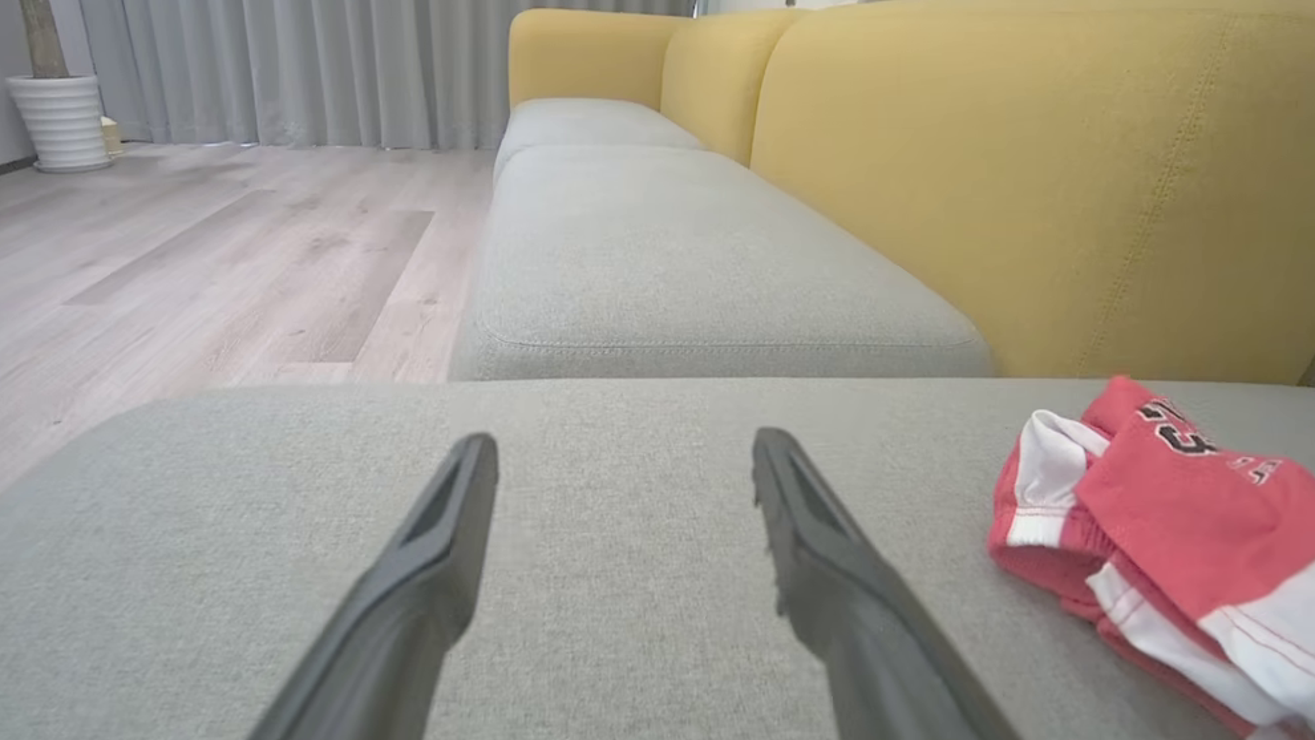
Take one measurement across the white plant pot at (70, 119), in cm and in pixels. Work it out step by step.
Actual size ~ 27.7 cm
Edge pixels: (28, 127), (100, 115)
Apparent size = sqrt((100 - 28)**2 + (127 - 115)**2) = 73 px
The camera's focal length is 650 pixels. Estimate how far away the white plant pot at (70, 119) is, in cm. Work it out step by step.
Depth = focal length * actual size / apparent size = 650 * 27.7 / 73 = 246.6 cm
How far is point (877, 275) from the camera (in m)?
0.757
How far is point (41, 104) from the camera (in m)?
2.533
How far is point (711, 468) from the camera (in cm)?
35.3
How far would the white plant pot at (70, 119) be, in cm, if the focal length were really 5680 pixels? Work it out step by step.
Depth = focal length * actual size / apparent size = 5680 * 27.7 / 73 = 2155.3 cm
